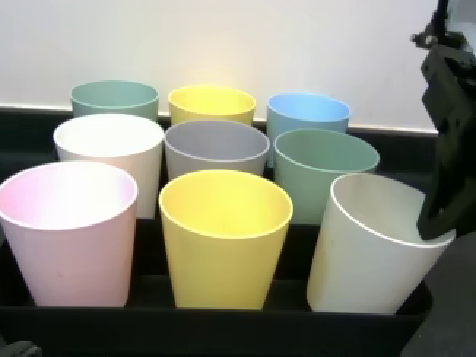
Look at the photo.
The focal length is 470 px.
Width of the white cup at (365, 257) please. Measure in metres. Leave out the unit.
0.064
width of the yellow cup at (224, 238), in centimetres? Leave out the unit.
6.6
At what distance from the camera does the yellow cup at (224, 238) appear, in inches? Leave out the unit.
9.4
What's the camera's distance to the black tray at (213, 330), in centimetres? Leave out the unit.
26.8
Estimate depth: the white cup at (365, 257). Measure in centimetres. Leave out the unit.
25.3
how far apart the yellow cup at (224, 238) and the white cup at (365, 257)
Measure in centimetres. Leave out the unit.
7.7
